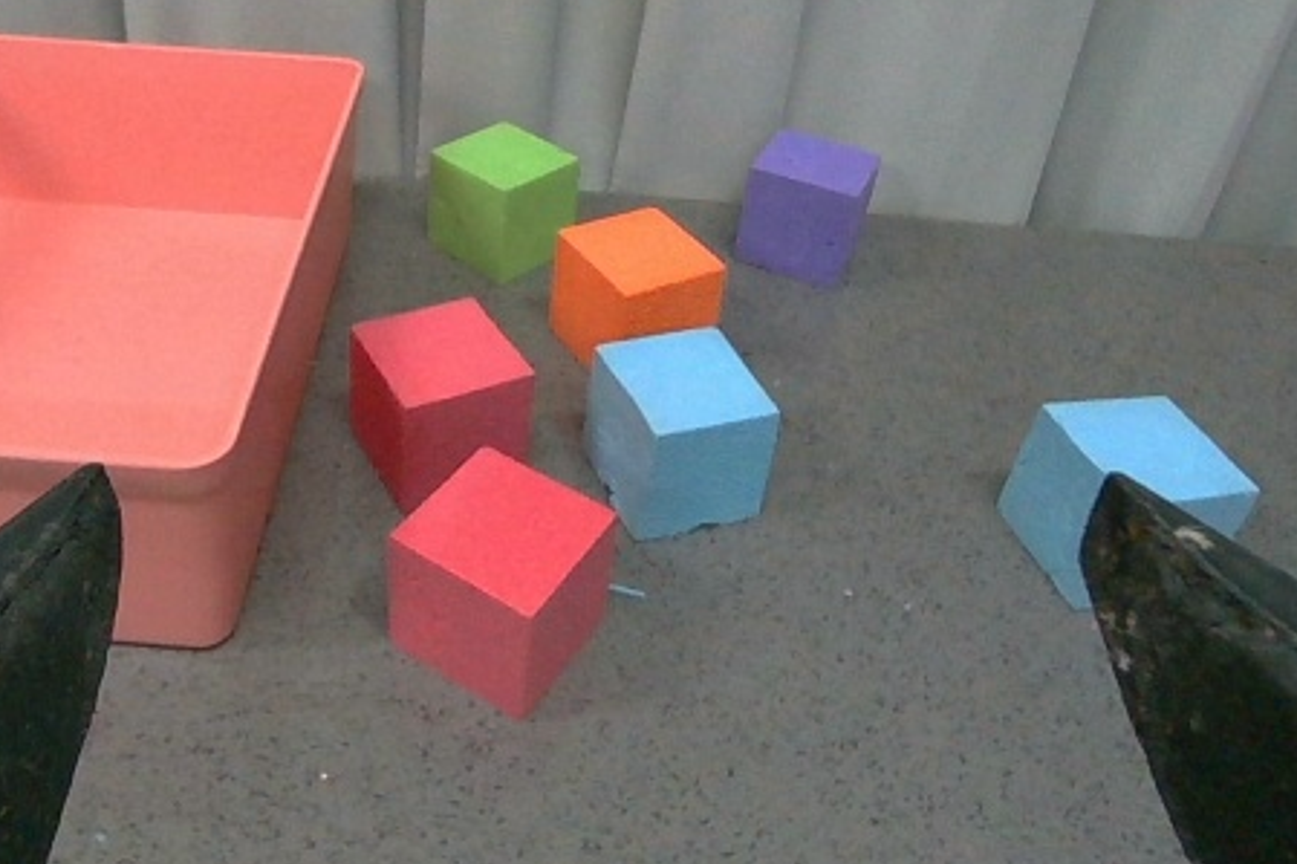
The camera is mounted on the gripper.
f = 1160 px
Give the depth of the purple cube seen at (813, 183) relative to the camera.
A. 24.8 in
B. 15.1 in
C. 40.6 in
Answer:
A
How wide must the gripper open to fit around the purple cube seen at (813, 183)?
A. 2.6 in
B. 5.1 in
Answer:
A
